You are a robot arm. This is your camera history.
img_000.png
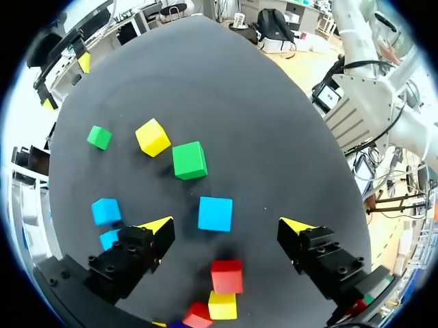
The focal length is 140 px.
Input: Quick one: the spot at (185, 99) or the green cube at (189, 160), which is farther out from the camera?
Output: the spot at (185, 99)
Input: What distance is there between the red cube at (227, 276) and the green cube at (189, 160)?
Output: 12.2 centimeters
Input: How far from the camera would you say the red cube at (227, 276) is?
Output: 11.0 centimeters
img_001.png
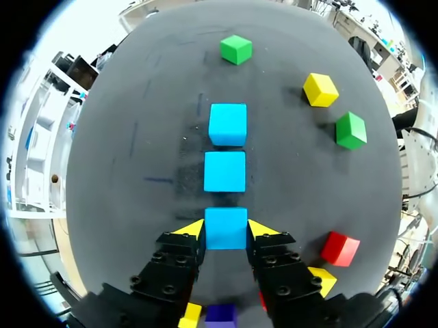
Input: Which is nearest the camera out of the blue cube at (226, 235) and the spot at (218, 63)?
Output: the blue cube at (226, 235)
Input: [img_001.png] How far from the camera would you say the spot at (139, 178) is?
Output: 14.0 centimeters
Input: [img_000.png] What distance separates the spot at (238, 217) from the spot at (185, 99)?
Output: 17.8 centimeters
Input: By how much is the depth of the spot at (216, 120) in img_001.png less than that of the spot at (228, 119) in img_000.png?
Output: 6.9 centimeters
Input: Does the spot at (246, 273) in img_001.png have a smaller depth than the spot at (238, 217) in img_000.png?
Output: yes
